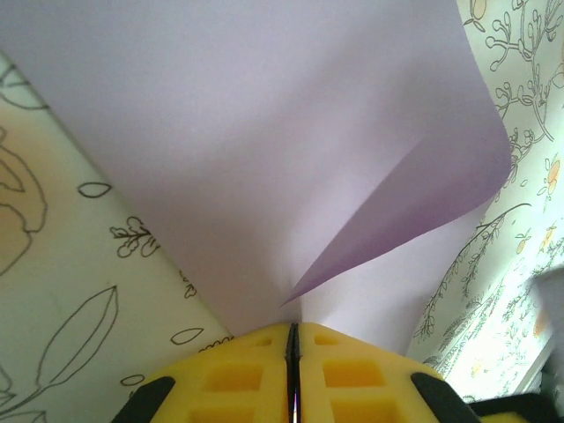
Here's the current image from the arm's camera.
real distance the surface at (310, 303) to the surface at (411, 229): 4 centimeters
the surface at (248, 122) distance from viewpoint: 7 centimeters
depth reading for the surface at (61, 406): 6 centimeters
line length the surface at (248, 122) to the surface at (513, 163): 13 centimeters
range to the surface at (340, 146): 8 centimeters
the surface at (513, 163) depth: 15 centimeters
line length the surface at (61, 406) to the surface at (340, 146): 8 centimeters
